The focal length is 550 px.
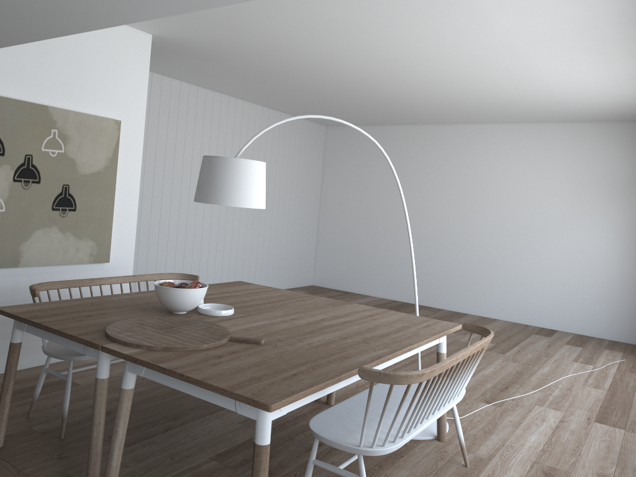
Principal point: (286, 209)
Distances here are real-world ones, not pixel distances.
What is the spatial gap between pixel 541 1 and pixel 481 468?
113 inches

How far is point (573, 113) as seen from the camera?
689 centimetres

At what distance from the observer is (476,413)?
4043 mm

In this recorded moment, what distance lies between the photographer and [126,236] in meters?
4.90

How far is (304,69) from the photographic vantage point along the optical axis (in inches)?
227

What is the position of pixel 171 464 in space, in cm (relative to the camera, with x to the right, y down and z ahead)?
(-60, 136, 291)

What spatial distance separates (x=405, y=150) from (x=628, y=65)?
429cm

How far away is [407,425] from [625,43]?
348 centimetres

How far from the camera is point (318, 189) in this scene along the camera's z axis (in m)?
9.69

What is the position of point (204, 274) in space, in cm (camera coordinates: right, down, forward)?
(-111, 90, 750)

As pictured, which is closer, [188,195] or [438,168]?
[188,195]

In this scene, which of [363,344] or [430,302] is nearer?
[363,344]

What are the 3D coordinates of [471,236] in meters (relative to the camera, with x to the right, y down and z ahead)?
(2.77, 0.41, 8.21)

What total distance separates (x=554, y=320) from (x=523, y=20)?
199 inches

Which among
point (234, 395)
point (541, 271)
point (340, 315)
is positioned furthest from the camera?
point (541, 271)

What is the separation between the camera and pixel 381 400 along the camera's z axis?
283 centimetres

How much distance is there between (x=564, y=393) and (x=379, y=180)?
4940mm

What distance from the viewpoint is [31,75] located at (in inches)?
161

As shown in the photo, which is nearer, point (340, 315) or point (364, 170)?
point (340, 315)

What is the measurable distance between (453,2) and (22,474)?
3706 mm

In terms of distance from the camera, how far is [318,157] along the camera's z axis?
963 centimetres

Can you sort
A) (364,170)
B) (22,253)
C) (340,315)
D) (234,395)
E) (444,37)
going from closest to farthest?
(234,395)
(340,315)
(22,253)
(444,37)
(364,170)

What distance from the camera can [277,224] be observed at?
8776mm
